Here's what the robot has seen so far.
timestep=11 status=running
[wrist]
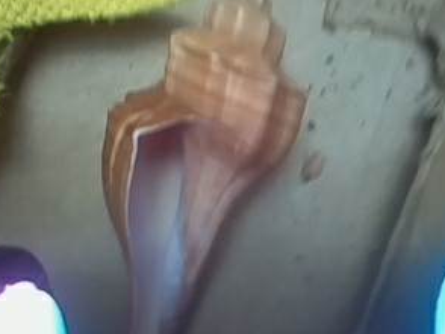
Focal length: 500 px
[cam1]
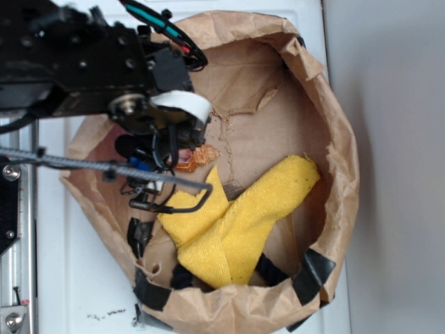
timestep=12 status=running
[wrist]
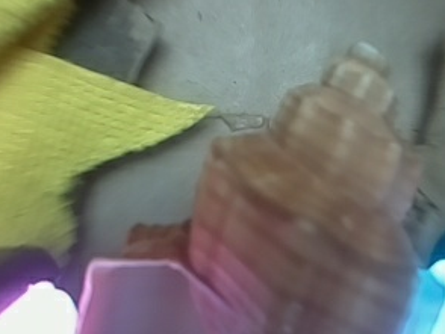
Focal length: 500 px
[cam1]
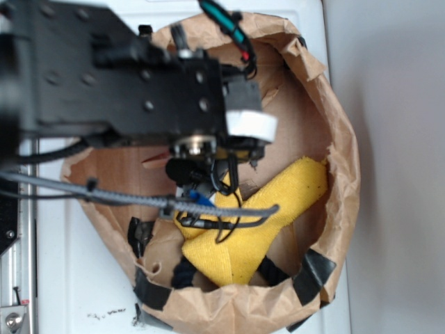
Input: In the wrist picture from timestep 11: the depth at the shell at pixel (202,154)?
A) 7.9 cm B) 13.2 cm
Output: A)
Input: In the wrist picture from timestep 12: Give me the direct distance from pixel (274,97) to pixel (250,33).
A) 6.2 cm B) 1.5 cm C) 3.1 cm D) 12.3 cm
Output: B)
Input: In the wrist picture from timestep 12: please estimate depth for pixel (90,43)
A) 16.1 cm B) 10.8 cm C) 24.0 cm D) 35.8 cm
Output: B)
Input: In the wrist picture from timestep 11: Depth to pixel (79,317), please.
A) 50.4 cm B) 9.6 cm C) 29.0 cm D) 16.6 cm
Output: B)
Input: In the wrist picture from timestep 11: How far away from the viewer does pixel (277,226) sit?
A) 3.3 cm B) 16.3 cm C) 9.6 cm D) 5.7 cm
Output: C)
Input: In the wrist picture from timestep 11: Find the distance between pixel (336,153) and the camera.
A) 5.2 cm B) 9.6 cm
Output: B)
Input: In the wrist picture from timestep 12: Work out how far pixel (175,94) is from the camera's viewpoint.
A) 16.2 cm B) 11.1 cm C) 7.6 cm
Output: B)
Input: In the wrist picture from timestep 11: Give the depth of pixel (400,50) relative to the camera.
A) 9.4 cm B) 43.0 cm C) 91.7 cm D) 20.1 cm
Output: A)
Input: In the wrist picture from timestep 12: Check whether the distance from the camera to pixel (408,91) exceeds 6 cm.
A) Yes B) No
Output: A)
